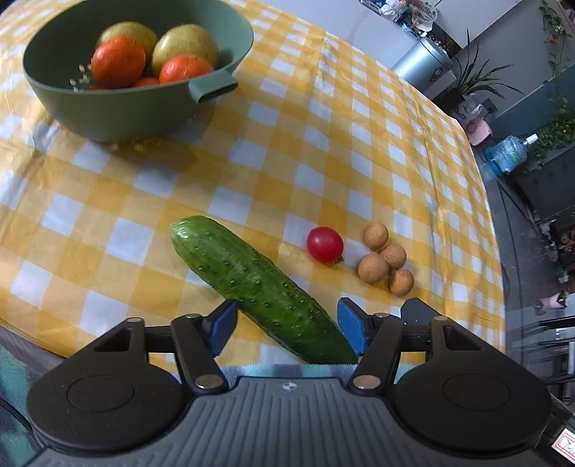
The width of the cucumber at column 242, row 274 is 3.2 centimetres.
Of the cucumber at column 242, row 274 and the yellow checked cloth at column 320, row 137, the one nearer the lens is the cucumber.
